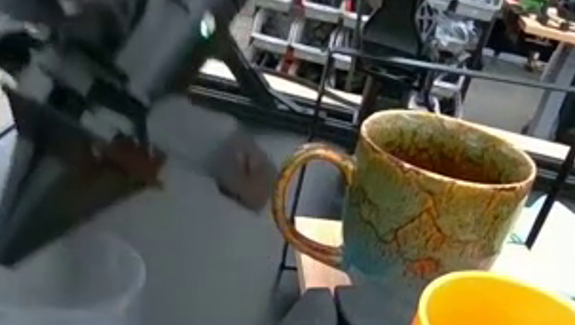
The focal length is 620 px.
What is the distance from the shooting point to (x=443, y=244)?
0.329 meters

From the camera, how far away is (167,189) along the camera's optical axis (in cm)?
56.6

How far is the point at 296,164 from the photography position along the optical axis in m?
0.350

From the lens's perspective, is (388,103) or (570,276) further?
(388,103)

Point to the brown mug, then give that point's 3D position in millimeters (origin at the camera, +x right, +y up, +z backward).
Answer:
[429, 213], at (75, -27, -324)

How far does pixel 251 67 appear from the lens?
0.742 metres

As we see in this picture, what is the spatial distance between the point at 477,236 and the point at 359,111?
17.27 inches

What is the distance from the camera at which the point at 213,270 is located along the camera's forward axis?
18.56 inches

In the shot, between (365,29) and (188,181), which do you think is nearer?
(188,181)

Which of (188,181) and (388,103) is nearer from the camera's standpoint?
(188,181)

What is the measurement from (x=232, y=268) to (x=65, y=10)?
0.284 m

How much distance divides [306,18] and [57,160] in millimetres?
2209

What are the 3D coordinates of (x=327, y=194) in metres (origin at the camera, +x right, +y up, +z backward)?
(0.039, -0.033, -0.618)

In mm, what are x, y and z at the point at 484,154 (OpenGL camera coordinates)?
(123, 4, -389)

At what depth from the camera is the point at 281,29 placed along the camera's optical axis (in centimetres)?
246.2

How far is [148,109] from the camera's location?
0.253 metres

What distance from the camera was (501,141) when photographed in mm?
383

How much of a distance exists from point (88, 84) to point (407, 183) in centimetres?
16.7
